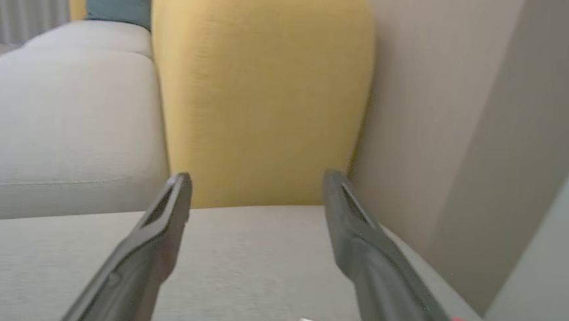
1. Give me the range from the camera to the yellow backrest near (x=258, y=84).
I'd say 45.1 cm.
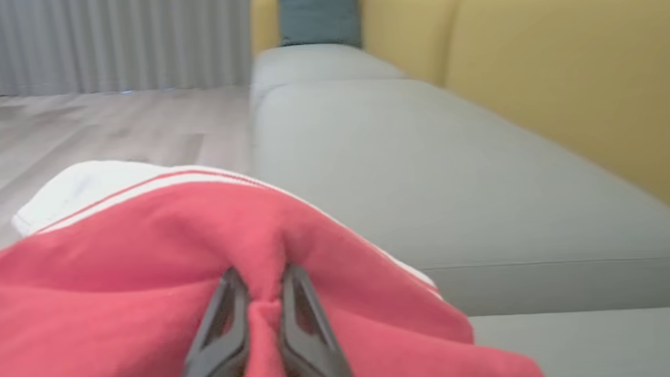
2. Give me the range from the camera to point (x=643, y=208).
I'd say 61.5 cm.
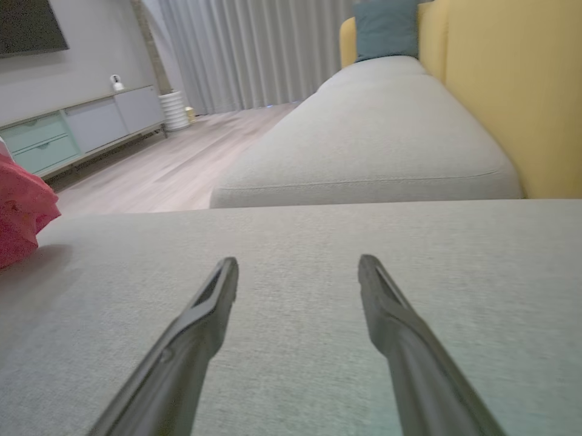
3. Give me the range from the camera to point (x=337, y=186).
I'd say 50.6 cm.
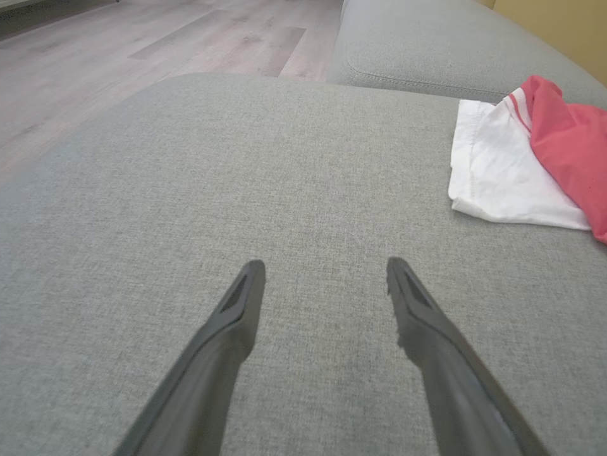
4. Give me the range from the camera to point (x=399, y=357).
I'd say 13.4 cm.
